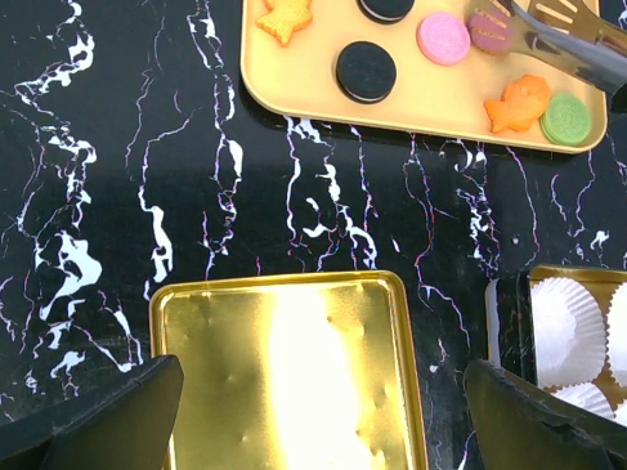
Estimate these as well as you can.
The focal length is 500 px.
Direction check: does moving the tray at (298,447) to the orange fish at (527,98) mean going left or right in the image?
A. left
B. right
B
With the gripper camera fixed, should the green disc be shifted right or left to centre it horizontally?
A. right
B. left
B
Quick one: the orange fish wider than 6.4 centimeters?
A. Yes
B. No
B
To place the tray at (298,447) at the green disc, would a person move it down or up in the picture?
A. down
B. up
B
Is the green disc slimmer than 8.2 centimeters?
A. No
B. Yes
B
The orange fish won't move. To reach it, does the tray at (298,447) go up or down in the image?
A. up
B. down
A
